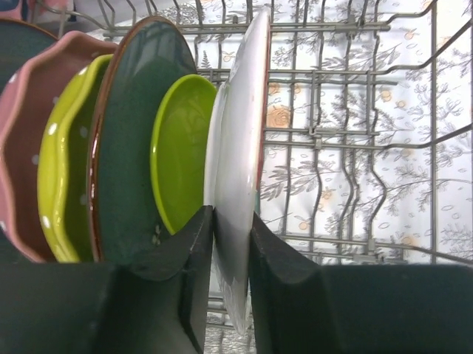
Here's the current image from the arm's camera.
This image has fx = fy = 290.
State the distance between the gripper fingertips and the smaller lime green plate seen at (185, 112). Reply in plain English.
Straight-line range from the fingertips to the smaller lime green plate seen at (185, 112): 11.8 cm.
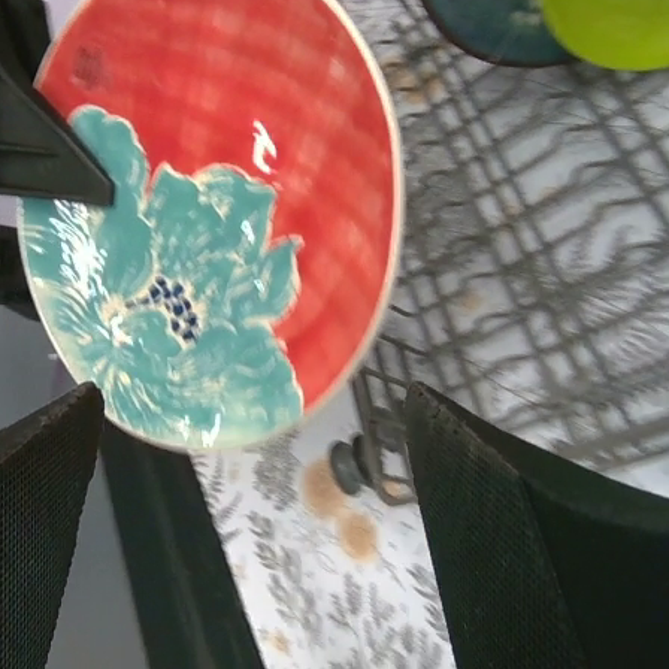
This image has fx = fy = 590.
State the distance between the gripper fingertips and the rack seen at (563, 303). Tell me briefly.
Straight-line range from the fingertips to the rack: 25.5 cm.
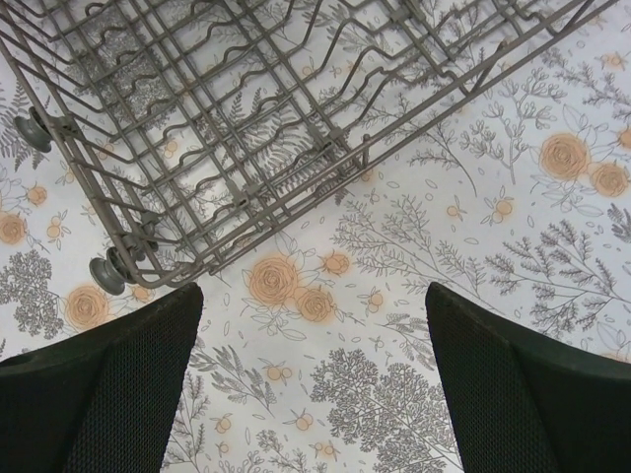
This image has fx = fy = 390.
State the distance between the gripper fingertips and the rack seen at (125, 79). Tell me briefly.
Straight-line range from the fingertips to the rack: 32.0 cm.
